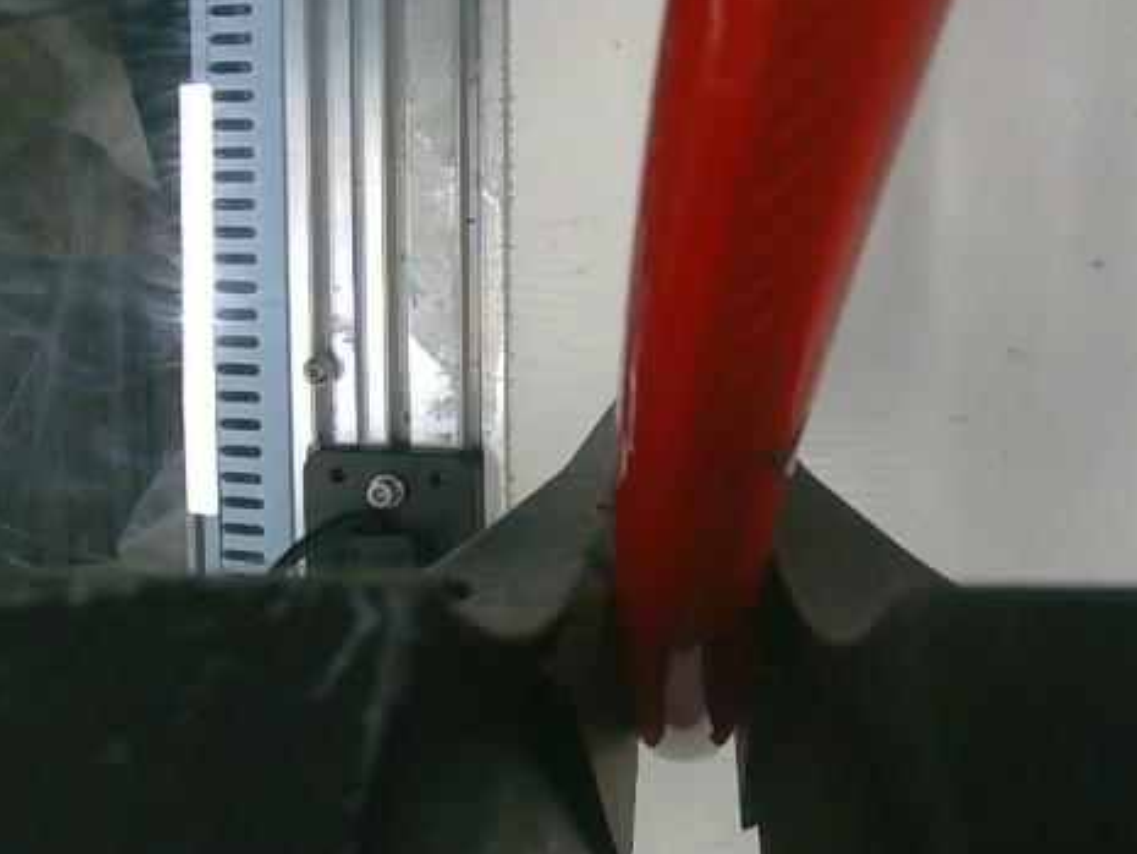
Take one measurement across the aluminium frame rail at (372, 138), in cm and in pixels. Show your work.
True size ≈ 11.7 cm
Edges: (213, 139), (504, 138)
Size in the image = √((504 - 213)² + (139 - 138)²) = 291 px
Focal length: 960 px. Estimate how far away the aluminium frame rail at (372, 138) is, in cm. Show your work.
Distance from the camera = focal length × true size / size in the image = 960 × 11.7 / 291 = 38.6 cm
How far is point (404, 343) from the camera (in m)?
0.369
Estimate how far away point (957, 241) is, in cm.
34.0
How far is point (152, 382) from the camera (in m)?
0.381
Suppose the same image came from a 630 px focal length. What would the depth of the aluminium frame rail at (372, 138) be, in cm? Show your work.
Distance from the camera = focal length × true size / size in the image = 630 × 11.7 / 291 = 25.3 cm
